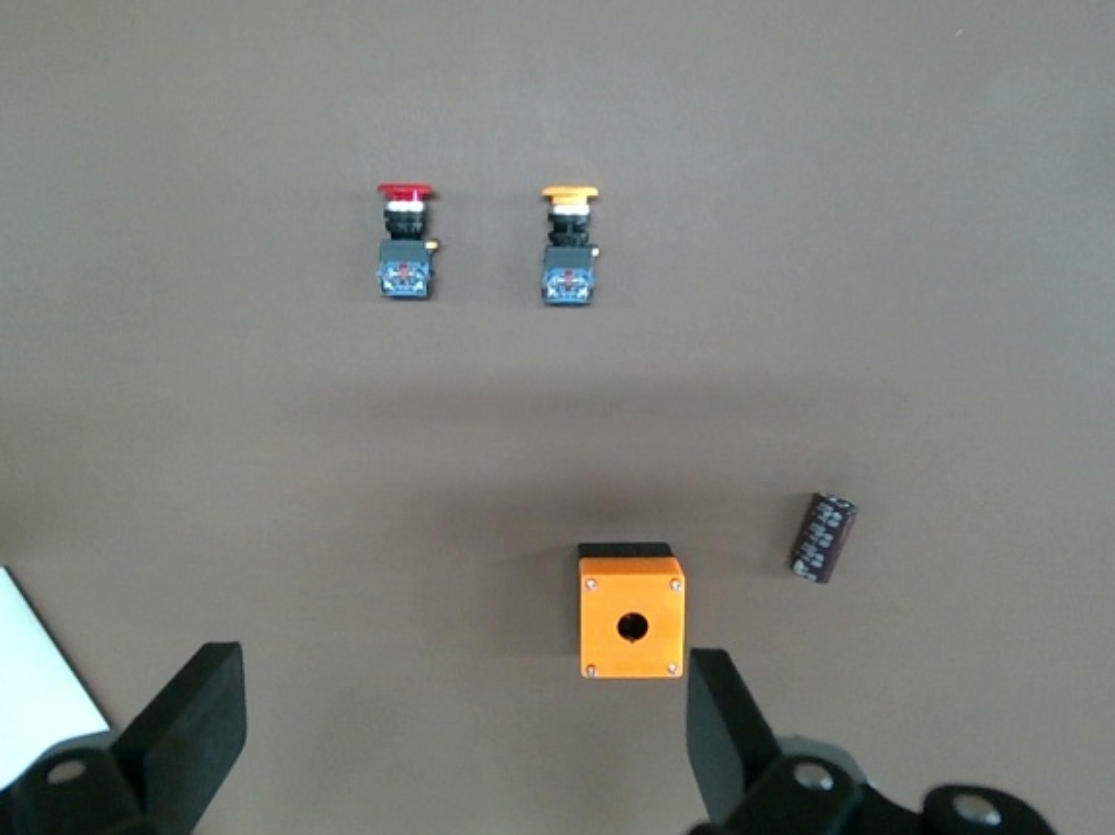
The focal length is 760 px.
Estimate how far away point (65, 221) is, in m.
0.553
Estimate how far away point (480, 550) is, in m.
0.590
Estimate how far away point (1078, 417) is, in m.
0.559
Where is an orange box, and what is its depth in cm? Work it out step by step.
Location: (632, 585)
Edge pixels: (632, 544), (632, 677)
Size in pixels = 677 - 544 = 133 px
Real size ~ 9.5 cm
Distance from the camera = focal length * real size / size in pixels = 760 * 9.5 / 133 = 54.3 cm
